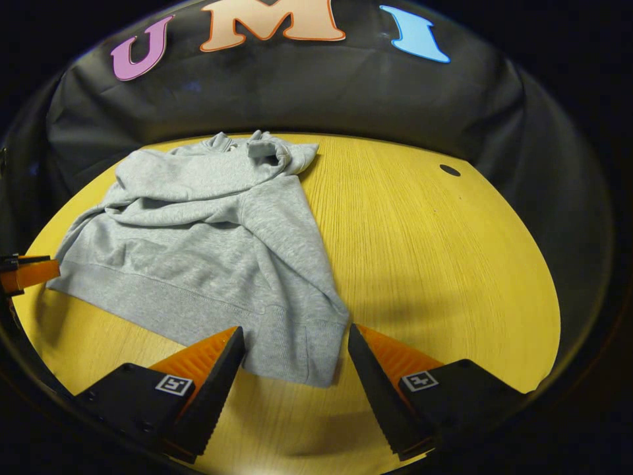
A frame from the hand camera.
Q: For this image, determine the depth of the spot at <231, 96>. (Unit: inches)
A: Roughly 16.2 inches
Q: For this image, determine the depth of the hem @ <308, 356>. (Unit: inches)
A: Roughly 5.2 inches
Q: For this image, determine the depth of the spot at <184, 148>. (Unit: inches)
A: Roughly 13.9 inches
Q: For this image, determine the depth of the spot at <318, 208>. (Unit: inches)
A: Roughly 10.3 inches
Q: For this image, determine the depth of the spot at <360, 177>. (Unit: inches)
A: Roughly 13.0 inches
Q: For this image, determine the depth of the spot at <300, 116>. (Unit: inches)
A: Roughly 18.4 inches
